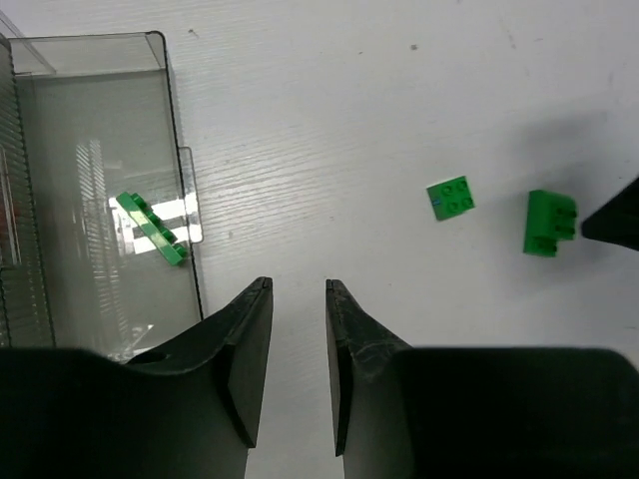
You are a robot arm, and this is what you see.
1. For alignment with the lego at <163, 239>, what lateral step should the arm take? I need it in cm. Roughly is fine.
11 centimeters left.
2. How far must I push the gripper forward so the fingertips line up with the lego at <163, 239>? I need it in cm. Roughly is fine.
About 11 centimeters.
